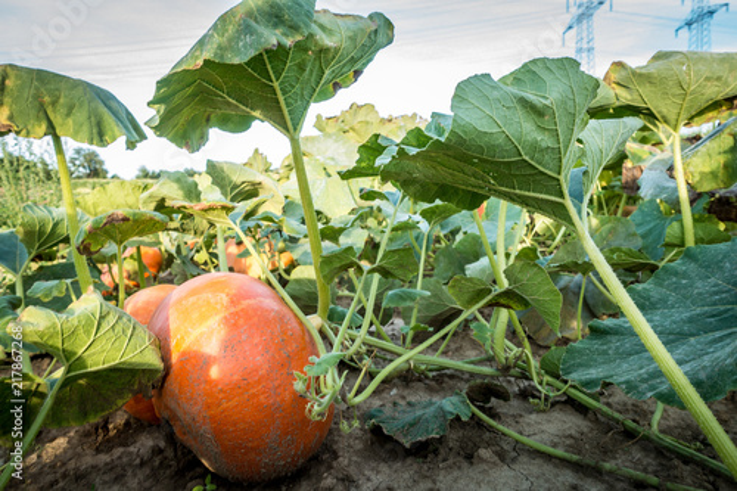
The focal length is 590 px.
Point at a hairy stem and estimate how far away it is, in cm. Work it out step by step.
Position in the image: (310, 224)
Edge pixels: (294, 134), (326, 317)
Apparent size = sqrt((326 - 294)^2 + (317 - 134)^2) = 186 px
Actual size: about 27.0 cm
Depth = focal length * actual size / apparent size = 590 * 27.0 / 186 = 85.6 cm
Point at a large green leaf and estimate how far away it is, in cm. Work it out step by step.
Position in the image: (506, 142)
Edge pixels: (409, 192), (597, 89)
Apparent size = sqrt((597 - 409)^2 + (192 - 89)^2) = 214 px
Actual size: about 24.8 cm
Depth = focal length * actual size / apparent size = 590 * 24.8 / 214 = 68.4 cm
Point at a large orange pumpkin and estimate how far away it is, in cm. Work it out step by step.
Position in the image: (236, 376)
Edge pixels: (201, 276), (271, 478)
Apparent size = sqrt((271 - 201)^2 + (478 - 276)^2) = 214 px
Actual size: about 29.3 cm
Depth = focal length * actual size / apparent size = 590 * 29.3 / 214 = 80.8 cm
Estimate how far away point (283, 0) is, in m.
0.709
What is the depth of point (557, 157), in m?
0.696
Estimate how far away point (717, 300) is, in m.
0.733
